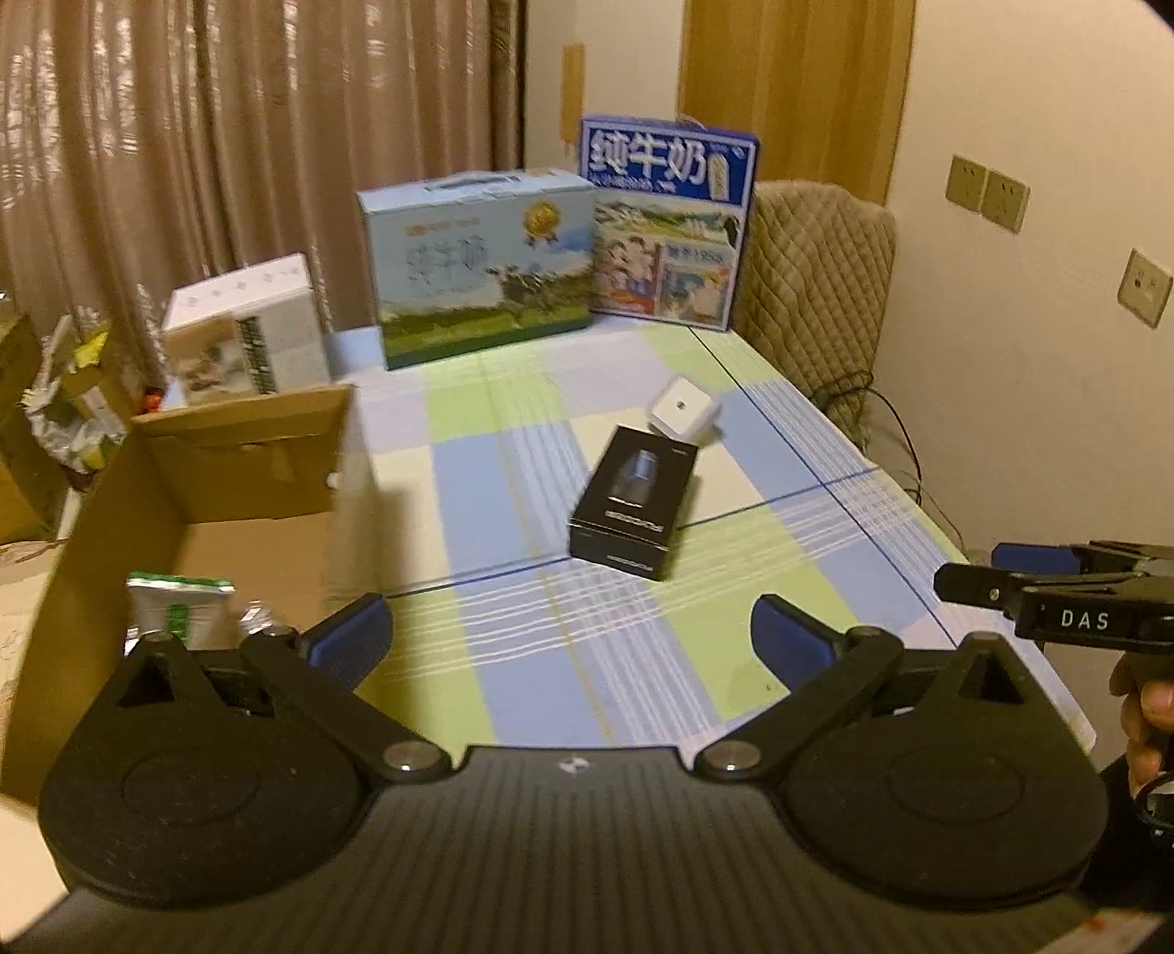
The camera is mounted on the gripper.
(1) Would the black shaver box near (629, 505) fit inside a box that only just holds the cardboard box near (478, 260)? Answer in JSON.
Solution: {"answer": "yes"}
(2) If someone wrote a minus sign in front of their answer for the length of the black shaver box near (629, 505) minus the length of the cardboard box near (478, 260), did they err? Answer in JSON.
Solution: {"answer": "no"}
